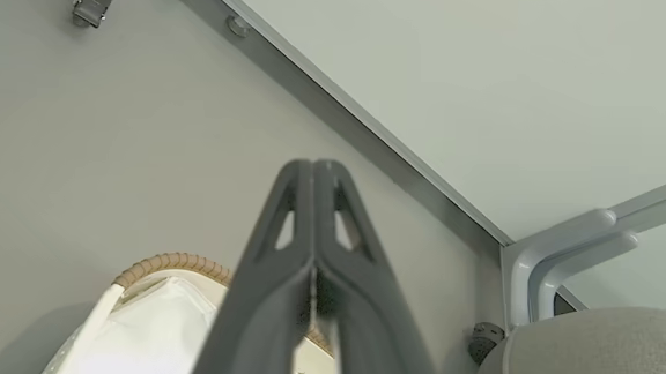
Question: What's the distance from my viewpoint to pixel (398, 20)? No need to be exact.
Answer: 696 mm

Question: camera to pixel (192, 320) longer than camera to pixel (501, 195)? True or false?
Answer: false

Question: which one closer to camera, pixel (51, 87) or pixel (145, 328)?
Answer: pixel (145, 328)

Question: checking depth order, pixel (481, 177) or pixel (13, 357) nearer the camera?
Answer: pixel (13, 357)

